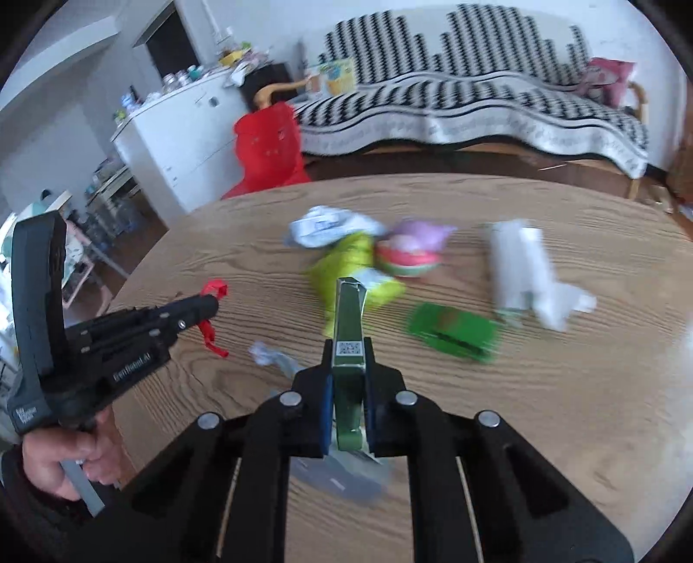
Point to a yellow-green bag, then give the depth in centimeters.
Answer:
(347, 264), 23.1 centimeters

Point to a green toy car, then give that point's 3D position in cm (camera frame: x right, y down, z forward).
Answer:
(455,331), at (8.1, 3.6, 18.6)

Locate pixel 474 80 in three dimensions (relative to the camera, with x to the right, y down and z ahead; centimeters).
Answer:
(59.2, -95.5, 86.2)

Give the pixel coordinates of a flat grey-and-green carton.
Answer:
(349, 329)

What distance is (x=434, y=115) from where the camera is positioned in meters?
0.716

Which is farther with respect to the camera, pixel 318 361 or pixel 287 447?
pixel 318 361

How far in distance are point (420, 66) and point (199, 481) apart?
148.0cm

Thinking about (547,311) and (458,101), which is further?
(458,101)

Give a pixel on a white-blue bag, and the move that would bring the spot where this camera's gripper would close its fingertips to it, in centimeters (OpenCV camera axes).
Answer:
(329, 225), offset (-2.0, -9.6, 13.6)

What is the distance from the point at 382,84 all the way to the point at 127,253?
2.928 meters

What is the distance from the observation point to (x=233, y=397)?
0.226m

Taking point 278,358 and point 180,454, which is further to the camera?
point 278,358

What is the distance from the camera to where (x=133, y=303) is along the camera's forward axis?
409mm

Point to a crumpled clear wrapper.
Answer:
[277, 360]

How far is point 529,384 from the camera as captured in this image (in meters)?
0.161

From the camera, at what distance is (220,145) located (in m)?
1.276

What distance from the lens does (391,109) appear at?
2.519ft

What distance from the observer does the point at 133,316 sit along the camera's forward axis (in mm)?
155

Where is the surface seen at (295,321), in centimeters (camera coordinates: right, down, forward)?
(-5.4, 3.8, 26.9)

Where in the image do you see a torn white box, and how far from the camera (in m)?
(524, 269), 0.190 m

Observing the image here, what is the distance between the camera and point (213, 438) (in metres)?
0.057

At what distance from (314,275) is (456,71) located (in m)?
1.305

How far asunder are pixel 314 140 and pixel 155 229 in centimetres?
228.5
